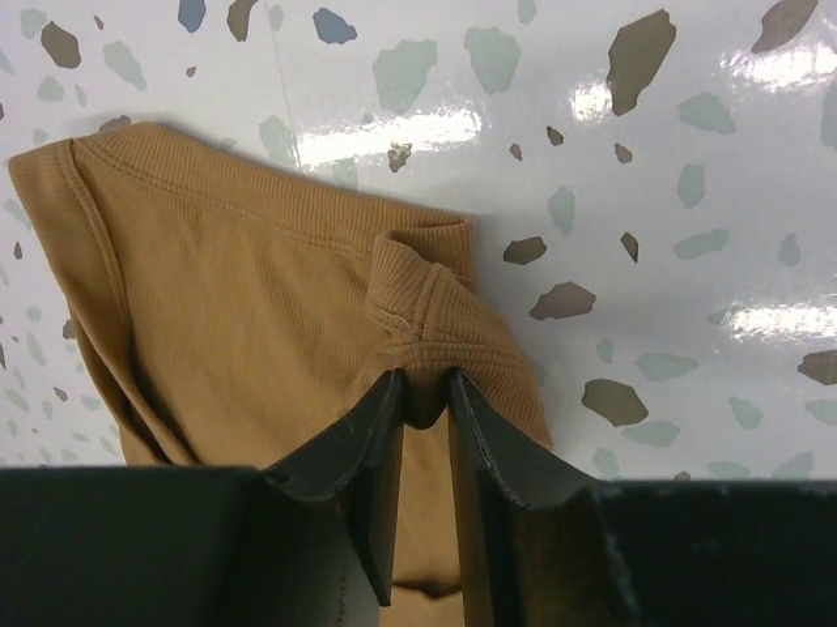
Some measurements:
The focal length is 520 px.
Estimate the left/right move needed to align the gripper with the tan cloth @ <245, 294>. [centimetres] Reply in plain English. Answer: It's 7.3 centimeters left.
How far in front of the end effector tip, along its axis, is the tan cloth @ <245, 294> (centimetres)? Reply in plain English. Answer: 6.0 centimeters more.
